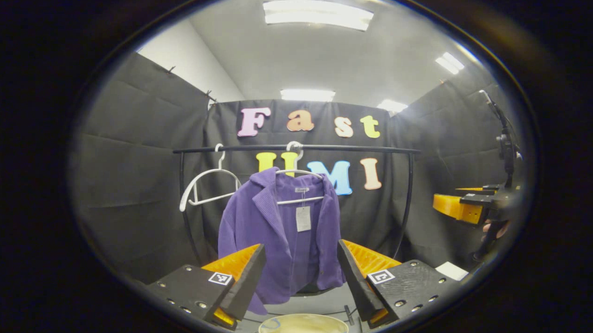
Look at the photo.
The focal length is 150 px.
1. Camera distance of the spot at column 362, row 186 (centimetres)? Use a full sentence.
In camera coordinates, the spot at column 362, row 186 has a depth of 117.8 cm.
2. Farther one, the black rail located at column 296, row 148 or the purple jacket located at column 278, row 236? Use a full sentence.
Between the black rail located at column 296, row 148 and the purple jacket located at column 278, row 236, the object deeper in the scene is the black rail.
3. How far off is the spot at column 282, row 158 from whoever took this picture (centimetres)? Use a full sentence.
The depth of the spot at column 282, row 158 is 128.2 cm.
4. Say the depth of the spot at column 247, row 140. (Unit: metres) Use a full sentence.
From where the picture was taken, the spot at column 247, row 140 is about 1.297 m away.
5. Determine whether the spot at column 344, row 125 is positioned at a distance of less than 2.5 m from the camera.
yep
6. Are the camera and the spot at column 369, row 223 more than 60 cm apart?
yep
